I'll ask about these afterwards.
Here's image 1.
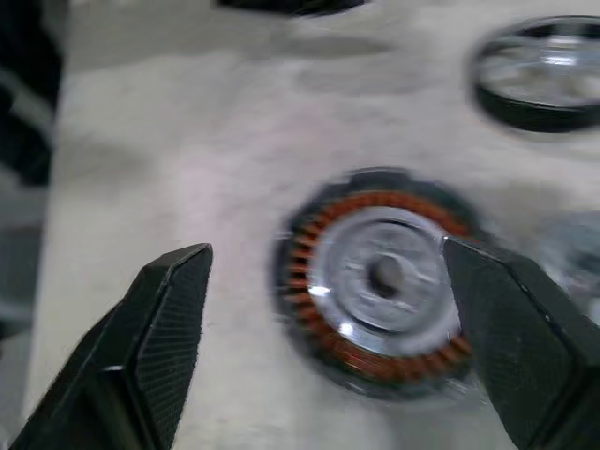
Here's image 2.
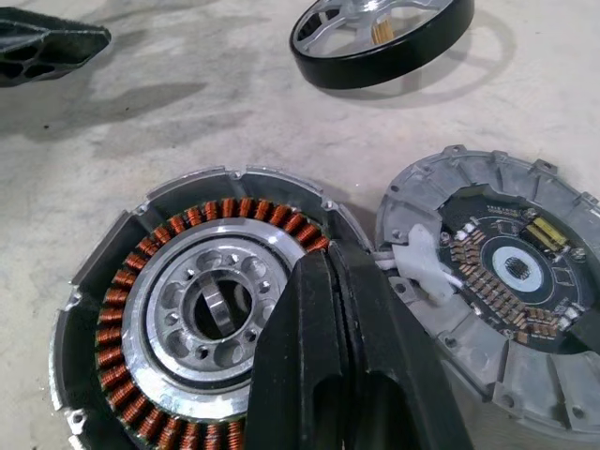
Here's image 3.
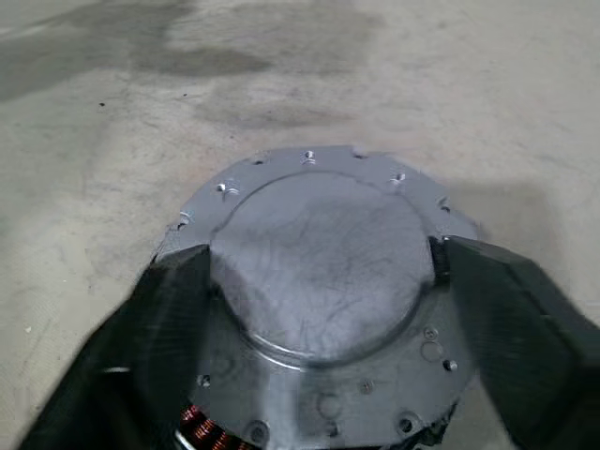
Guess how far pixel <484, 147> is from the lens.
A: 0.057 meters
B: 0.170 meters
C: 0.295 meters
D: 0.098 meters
B

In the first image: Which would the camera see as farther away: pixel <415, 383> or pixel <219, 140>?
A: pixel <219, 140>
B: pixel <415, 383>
A

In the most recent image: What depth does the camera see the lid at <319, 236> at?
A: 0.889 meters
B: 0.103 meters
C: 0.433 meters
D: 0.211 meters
B

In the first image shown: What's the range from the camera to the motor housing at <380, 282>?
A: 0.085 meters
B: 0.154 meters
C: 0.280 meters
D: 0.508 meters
B

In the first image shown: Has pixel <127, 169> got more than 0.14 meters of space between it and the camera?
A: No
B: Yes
B

